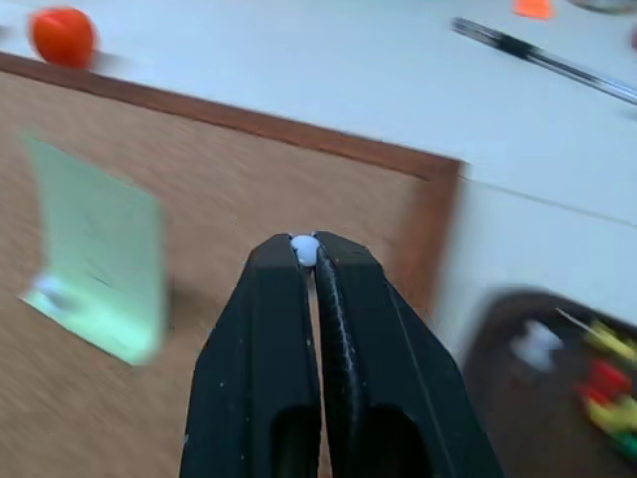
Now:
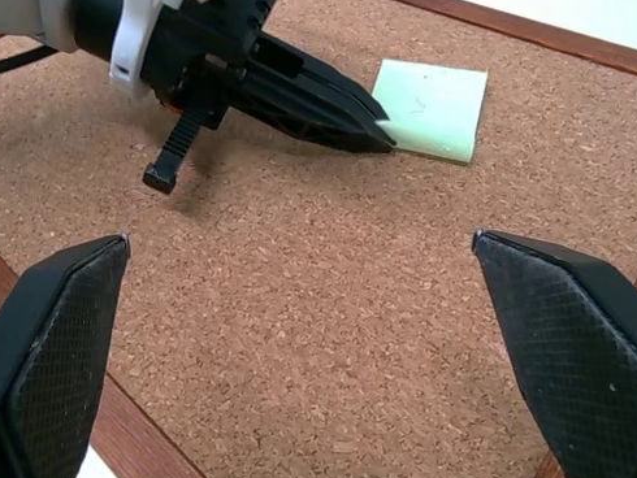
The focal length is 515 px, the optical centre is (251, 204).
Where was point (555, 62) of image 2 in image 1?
[268, 151]
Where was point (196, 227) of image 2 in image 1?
out of view
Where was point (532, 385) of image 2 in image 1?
on the gripper
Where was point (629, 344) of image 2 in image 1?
on the gripper
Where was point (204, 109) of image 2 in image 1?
out of view
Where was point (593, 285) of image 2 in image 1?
on the gripper
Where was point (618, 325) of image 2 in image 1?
on the gripper
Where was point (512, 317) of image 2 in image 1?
on the gripper
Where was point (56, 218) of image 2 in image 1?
out of view
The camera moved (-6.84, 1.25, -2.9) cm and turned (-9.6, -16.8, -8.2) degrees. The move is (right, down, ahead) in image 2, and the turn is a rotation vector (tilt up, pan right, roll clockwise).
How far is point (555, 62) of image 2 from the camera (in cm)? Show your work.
Same point in image 1: (268, 151)
Lens distortion: small
With the camera's turn undone = (268, 151) rotated by (9.6, 16.8, 8.2) degrees = (443, 70)
Parallax in x = 443 - 555 = -112 px
Pixels from centre = 443 - 251 = 192 px
Depth = (focal length · move right - pixels from centre · move ahead) / parallax = (515 · (-6.84) - 192 · (-2.9)) / (-112) = (-3522.6 - (-556.8)) / (-112) = -2965.8 / (-112) = 26.5 cm
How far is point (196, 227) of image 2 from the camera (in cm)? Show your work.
Same point in image 1: out of view, so can't triangulate
Estimated depth ≈ 20.9 cm
